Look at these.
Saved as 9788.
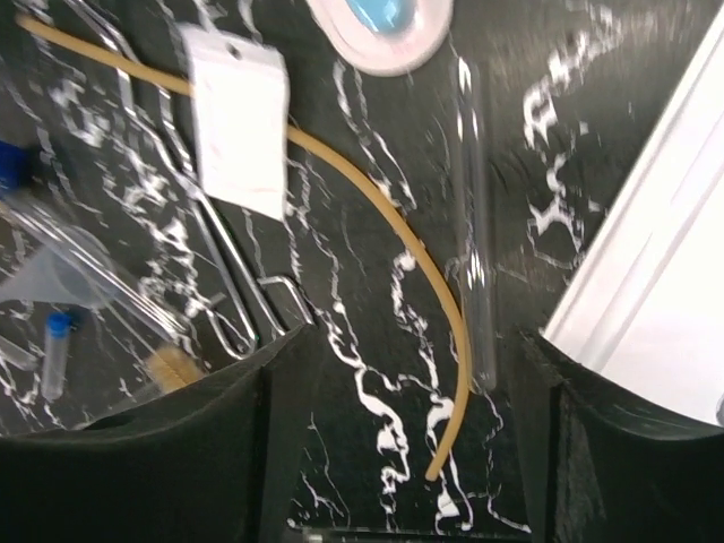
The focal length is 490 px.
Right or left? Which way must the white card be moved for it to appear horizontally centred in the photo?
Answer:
Right
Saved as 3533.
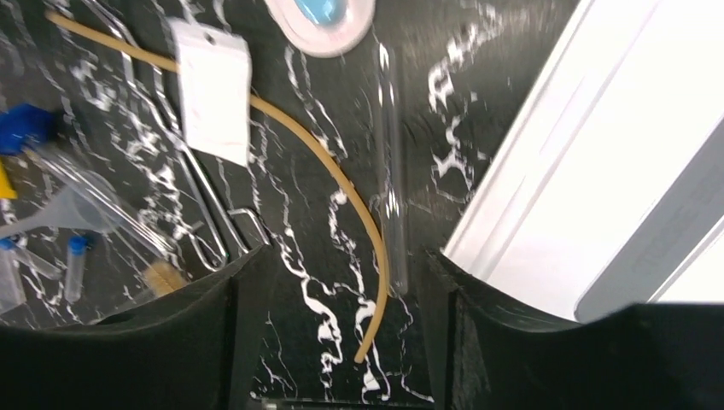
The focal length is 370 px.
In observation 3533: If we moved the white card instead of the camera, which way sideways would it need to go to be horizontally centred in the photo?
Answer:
Right
